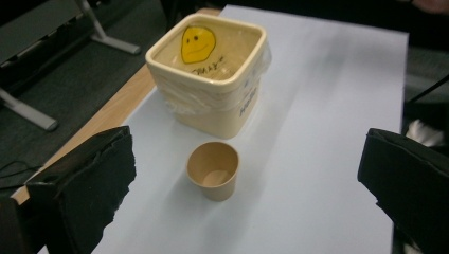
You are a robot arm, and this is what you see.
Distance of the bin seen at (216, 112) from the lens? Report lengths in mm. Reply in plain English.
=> From where the picture was taken, the bin seen at (216, 112) is about 364 millimetres away.
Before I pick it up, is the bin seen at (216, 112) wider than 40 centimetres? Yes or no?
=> No.
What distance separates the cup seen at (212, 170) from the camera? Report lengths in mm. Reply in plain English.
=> The distance from the camera to the cup seen at (212, 170) is 393 millimetres.
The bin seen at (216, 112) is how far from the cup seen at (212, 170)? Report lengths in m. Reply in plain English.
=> The cup seen at (212, 170) and the bin seen at (216, 112) are 0.102 metres apart.
